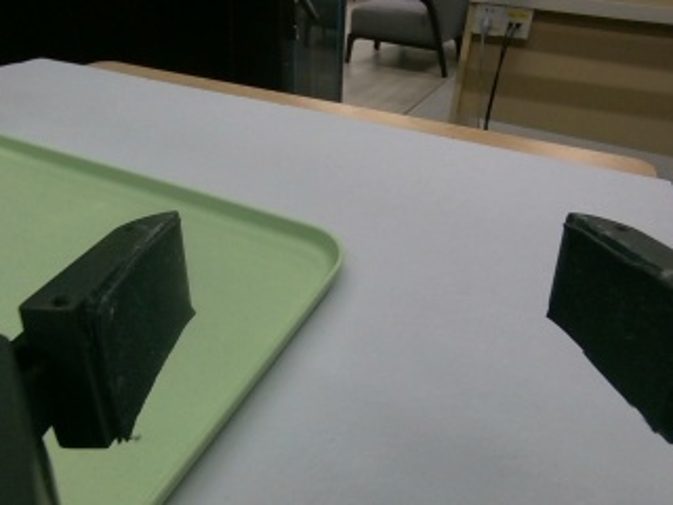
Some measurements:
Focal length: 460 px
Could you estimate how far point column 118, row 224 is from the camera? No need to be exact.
About 31 cm.

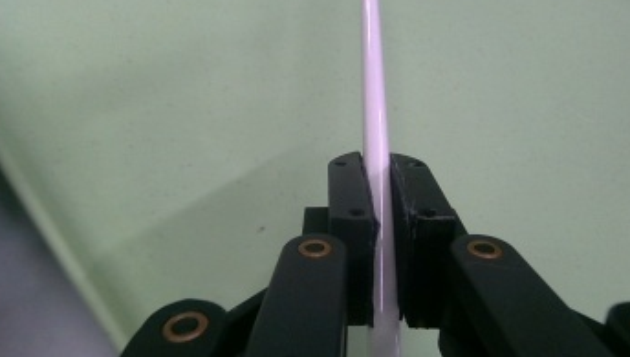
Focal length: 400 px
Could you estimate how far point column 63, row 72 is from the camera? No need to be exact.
About 13 cm.

